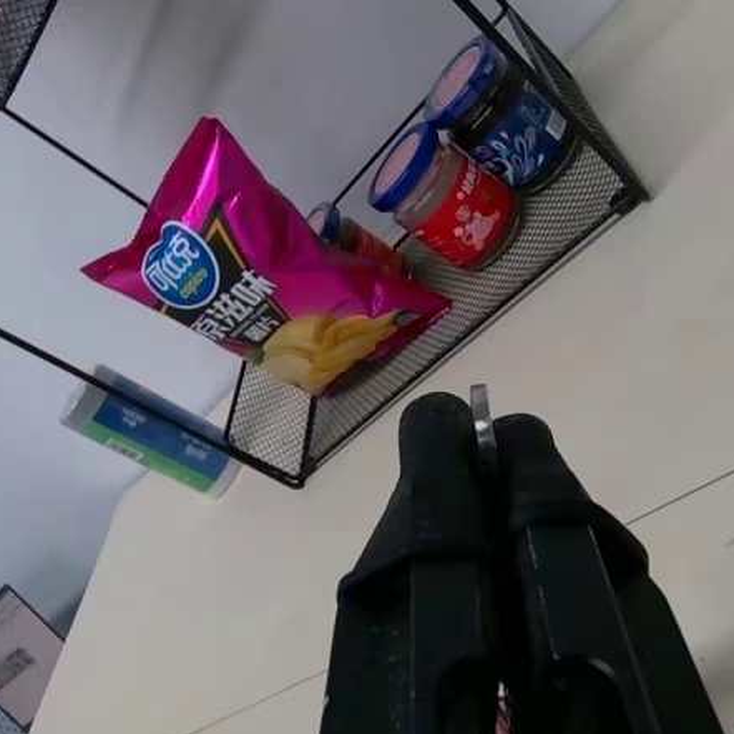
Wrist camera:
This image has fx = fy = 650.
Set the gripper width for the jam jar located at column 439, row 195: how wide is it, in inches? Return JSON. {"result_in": 2.2}
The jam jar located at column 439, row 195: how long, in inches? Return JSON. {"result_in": 3.6}
